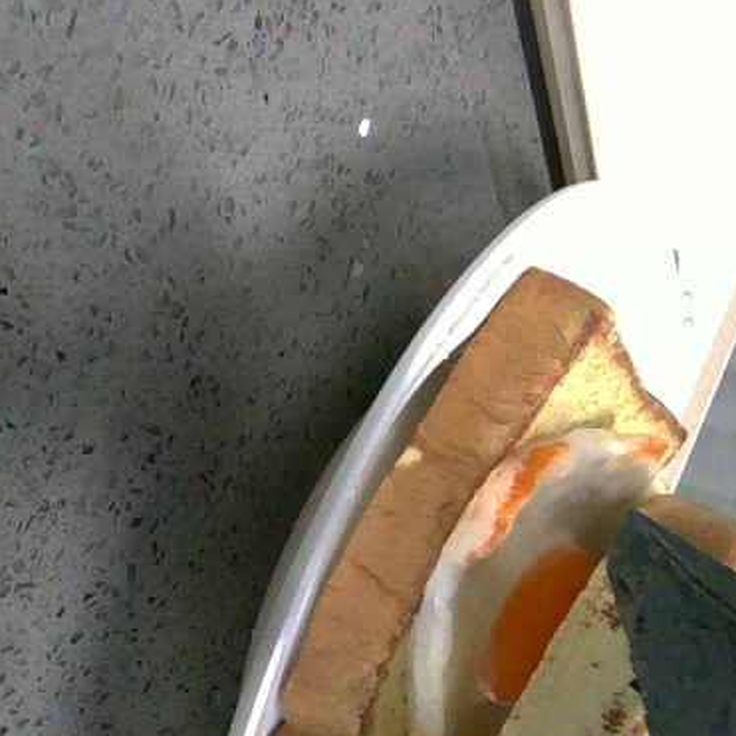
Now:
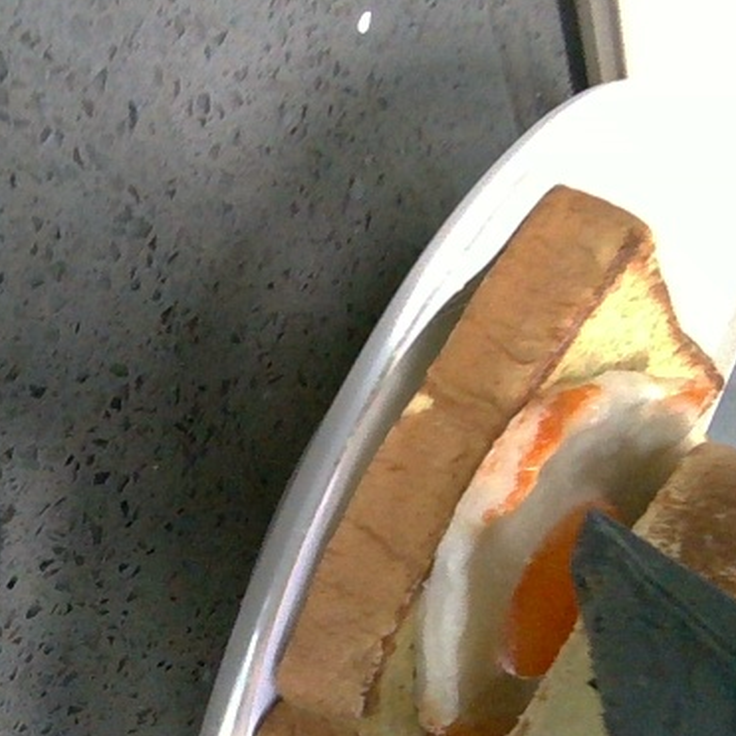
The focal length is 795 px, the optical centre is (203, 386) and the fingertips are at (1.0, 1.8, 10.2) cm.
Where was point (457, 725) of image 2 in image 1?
out of view
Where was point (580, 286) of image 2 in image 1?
[549, 358]
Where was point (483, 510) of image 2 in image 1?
[465, 553]
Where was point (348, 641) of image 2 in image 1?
[345, 668]
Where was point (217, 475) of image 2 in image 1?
[232, 518]
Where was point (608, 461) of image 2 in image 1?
[578, 508]
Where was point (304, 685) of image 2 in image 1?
[306, 708]
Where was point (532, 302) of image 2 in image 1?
[508, 370]
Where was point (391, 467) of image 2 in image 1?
[385, 512]
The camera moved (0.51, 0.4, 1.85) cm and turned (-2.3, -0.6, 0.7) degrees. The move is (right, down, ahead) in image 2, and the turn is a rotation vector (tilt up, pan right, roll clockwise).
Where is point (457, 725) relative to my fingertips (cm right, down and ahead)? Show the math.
Match in image 1: out of view, so can't triangulate
Depth by eye ≈ 15.1 cm
Right of the camera = (x − centre x) × depth ÷ focal length = (457 − 203) × 15.1 ÷ 795 = 4.8 cm
Down from the camera = (y − centre y) × depth ÷ focal length = (725 − 386) × 15.1 ÷ 795 = 6.4 cm
Offset = (right, down, depth) − fingertips = (4.8, 6.4, 15.1) − (1.0, 1.8, 10.2) = (3.8, 4.6, 4.9) cm
Would closing now pinch that exact spot? no
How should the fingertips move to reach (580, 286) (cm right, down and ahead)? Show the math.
Match in image 1: (549, 358)
Lens distortion: small
Without the rotation = (549, 358) rotated by (2.3, 0.6, -0.7) degrees = (559, 321)
Disparity in y = 321 − 286 = 35 px
Pixels from centre = 321 − 386 = -65 px
Depth = (focal length × move down − pixels from centre × move ahead) ÷ disparity = (795 × 0.4 − (-65) × 1.85) ÷ 35 = (318 − (-120.25)) ÷ 35 = 438.25 ÷ 35 = 12.5 cm
Right of the camera = (x − centre x) × depth ÷ focal length = (580 − 203) × 12.5 ÷ 795 = 5.9 cm
Down from the camera = (y − centre y) × depth ÷ focal length = (286 − 386) × 12.5 ÷ 795 = -1.6 cm
Offset = (right, down, depth) − fingertips = (5.9, -1.6, 12.5) − (1.0, 1.8, 10.2) = (4.9, -3.4, 2.3) cm
Would closing now pinch that exact spot? no
